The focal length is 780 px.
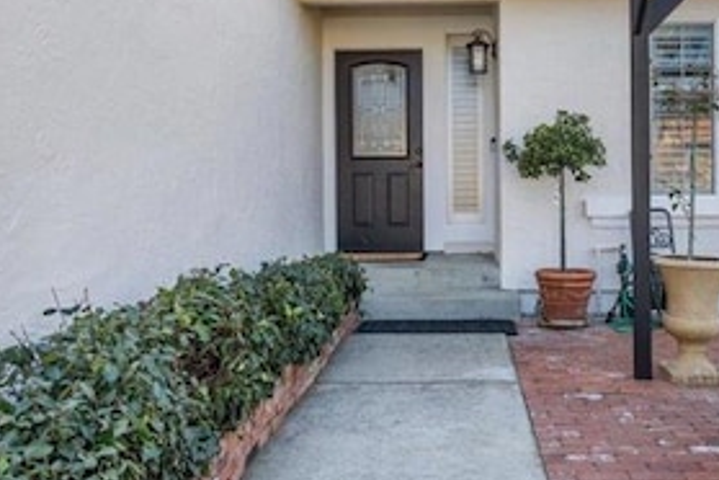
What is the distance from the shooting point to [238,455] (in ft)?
12.0

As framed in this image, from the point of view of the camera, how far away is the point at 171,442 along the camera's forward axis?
2641 mm

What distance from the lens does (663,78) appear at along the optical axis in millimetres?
6805

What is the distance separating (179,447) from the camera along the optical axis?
273 centimetres

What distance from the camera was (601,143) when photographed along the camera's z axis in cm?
668

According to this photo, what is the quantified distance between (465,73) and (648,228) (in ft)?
11.3

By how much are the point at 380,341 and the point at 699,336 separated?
2422 mm

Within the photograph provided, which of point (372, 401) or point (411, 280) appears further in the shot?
point (411, 280)

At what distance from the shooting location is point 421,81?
26.6 ft

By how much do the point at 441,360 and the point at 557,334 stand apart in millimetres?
1276

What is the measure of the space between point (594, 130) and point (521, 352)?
2.22 meters

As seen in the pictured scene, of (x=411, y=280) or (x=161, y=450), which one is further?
(x=411, y=280)

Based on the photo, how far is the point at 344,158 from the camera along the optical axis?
8343 mm

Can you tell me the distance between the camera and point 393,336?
6.39m

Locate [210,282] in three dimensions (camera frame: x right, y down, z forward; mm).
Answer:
(-750, 207, 4163)

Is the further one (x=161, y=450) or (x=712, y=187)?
(x=712, y=187)

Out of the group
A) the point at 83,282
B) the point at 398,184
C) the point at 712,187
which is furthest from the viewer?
the point at 398,184

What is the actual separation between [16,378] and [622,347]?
4.49m

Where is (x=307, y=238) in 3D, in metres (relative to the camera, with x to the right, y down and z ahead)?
(-0.46, -0.03, 7.57)

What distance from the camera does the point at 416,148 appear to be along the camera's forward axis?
26.8 feet

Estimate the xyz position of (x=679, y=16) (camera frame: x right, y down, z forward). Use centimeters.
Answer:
(289, -201, 664)

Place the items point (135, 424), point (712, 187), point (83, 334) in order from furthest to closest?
point (712, 187)
point (83, 334)
point (135, 424)

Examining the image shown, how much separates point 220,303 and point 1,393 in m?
1.33
